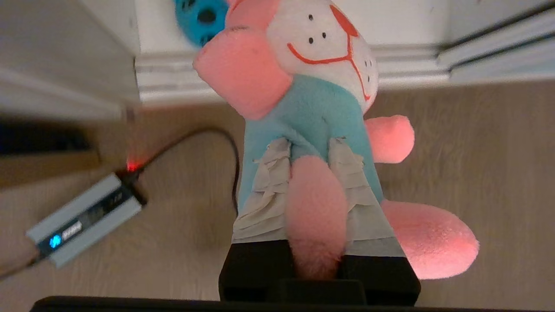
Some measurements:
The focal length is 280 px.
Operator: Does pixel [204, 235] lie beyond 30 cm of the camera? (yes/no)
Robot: yes
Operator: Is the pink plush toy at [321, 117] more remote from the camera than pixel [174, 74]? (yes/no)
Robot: no
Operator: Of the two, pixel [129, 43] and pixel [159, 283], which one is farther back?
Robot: pixel [159, 283]
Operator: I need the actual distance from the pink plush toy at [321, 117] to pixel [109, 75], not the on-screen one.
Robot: 50.2 cm
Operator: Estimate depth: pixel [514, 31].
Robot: 54.9 cm
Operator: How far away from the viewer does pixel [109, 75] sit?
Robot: 49.0 cm
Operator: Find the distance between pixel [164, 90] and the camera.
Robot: 62.2 cm
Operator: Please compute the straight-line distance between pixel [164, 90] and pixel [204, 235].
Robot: 37.3 cm
